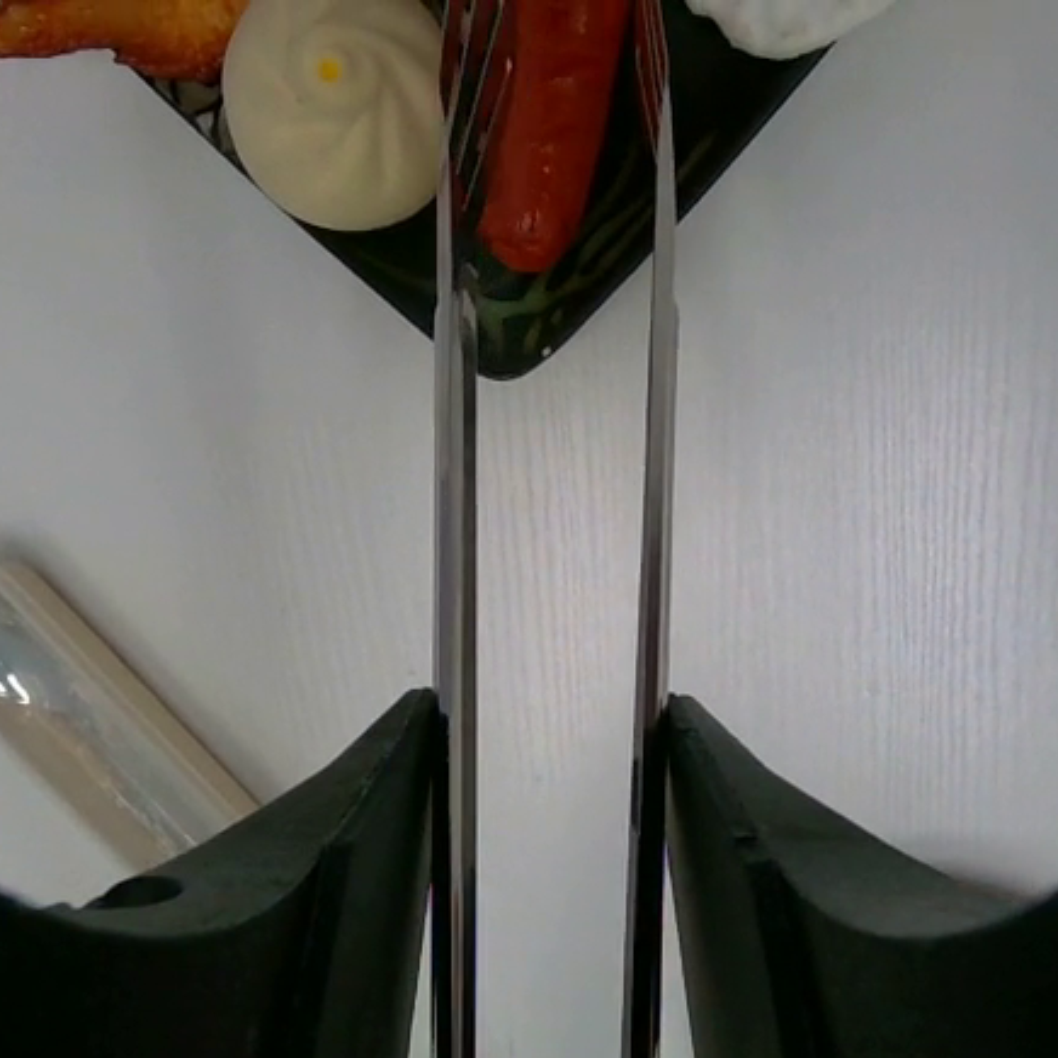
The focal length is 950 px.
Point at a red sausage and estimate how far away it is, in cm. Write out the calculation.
Position in the image: (547, 146)
Edges: (500, 124), (600, 140)
Size in the image = sqrt((600 - 500)**2 + (140 - 124)**2) = 101 px
Real size ~ 2.4 cm
Depth = focal length * real size / size in the image = 950 * 2.4 / 101 = 22.6 cm
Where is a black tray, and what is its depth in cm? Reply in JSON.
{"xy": [729, 90], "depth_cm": 22.7}
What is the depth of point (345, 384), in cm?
28.8
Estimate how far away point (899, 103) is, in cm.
23.6
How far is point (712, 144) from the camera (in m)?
0.229
